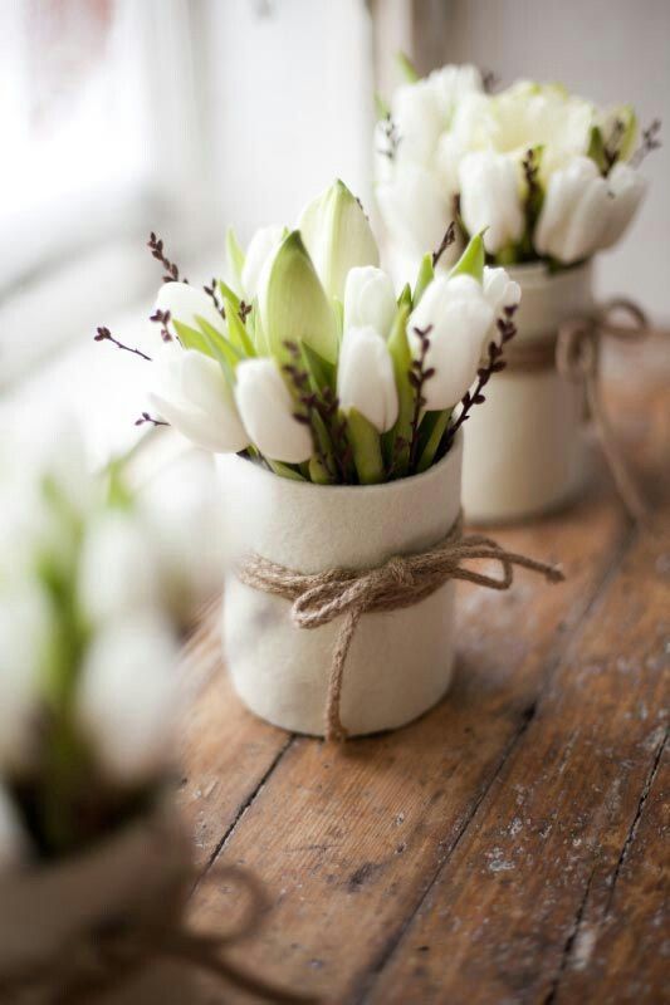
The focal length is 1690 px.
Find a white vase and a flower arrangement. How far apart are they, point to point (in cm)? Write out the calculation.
White vase: at (322, 544), depth ≈ 72.9 cm
Flower arrangement: at (326, 351), depth ≈ 70.6 cm
Offset in the image plane ≈ 8.2 cm
Depth offset = 72.9 - 70.6 = 2.3 cm
Total distance = sqrt(offset in the image plane^2 + depth offset^2) = sqrt(8.2^2 + 2.3^2) = 8.5 cm
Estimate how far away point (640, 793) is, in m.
0.737
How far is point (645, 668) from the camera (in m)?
0.817
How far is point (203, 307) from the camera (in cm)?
73.2
